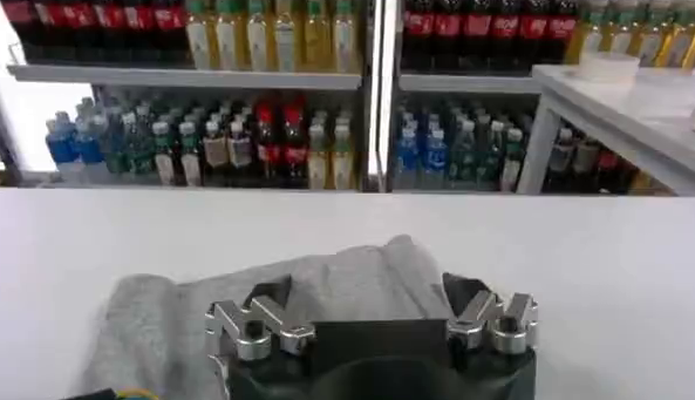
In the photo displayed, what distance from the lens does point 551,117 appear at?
843mm

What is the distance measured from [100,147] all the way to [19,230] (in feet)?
3.253

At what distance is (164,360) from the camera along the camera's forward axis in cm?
17.2

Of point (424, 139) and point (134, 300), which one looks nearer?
point (134, 300)

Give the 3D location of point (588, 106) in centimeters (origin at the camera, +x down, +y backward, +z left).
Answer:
(-15.1, -61.2, -39.0)

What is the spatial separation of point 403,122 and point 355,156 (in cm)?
16.2

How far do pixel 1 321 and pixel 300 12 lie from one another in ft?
3.019

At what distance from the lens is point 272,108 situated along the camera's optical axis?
1.074 metres

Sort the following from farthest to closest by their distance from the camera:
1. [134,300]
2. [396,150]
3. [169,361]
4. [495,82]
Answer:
[396,150], [495,82], [134,300], [169,361]

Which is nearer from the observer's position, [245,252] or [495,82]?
[245,252]

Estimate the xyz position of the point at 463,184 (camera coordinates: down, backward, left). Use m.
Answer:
(-0.043, -1.102, -0.333)

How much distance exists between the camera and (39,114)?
3.809 feet

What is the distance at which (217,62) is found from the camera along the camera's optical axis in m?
0.975

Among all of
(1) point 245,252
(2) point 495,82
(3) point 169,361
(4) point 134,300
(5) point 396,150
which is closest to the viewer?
(3) point 169,361

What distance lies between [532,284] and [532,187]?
793 millimetres

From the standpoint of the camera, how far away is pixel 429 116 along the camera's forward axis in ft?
3.539

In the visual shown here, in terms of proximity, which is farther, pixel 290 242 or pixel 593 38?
pixel 593 38

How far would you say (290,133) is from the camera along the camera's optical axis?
41.62 inches

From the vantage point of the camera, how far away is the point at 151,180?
110.1 centimetres

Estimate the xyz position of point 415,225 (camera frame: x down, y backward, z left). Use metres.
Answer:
(0.018, -0.265, -0.047)

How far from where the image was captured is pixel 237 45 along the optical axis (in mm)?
962

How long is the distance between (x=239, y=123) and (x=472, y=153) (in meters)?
0.650

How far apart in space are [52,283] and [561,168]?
46.32 inches
